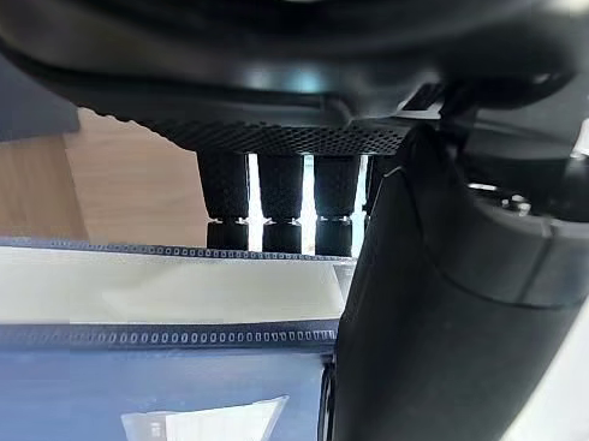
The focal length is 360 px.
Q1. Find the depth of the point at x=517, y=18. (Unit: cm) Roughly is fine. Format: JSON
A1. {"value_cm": 4}

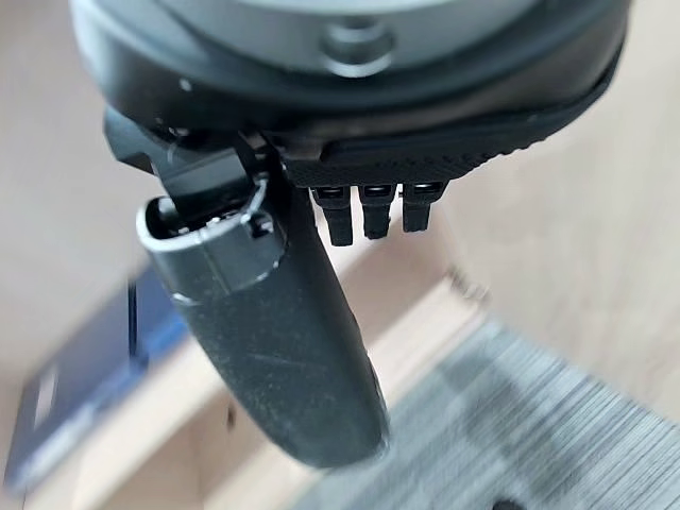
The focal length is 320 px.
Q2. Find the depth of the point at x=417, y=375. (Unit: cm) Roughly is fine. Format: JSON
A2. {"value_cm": 66}

